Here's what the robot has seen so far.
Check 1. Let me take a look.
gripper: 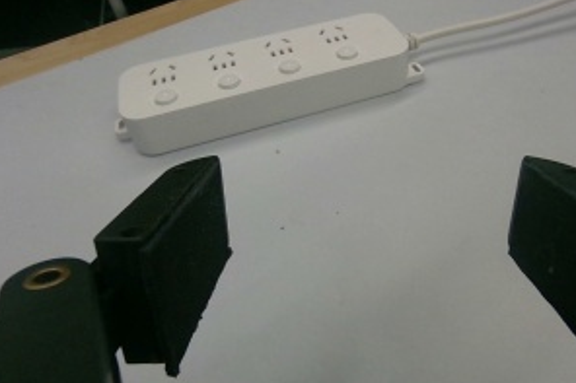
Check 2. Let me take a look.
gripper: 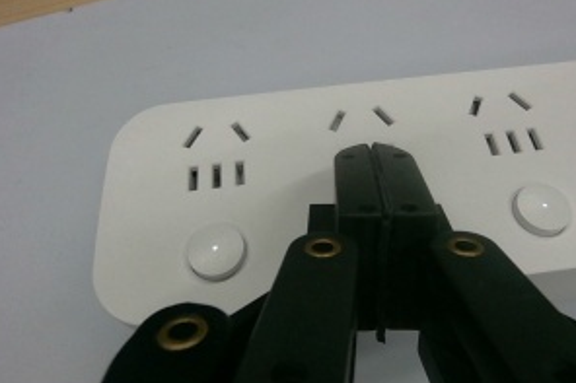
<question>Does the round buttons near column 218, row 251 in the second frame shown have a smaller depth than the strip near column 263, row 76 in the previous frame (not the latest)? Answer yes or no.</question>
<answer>Yes</answer>
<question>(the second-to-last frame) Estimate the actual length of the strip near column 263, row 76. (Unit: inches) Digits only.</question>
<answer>7.8</answer>
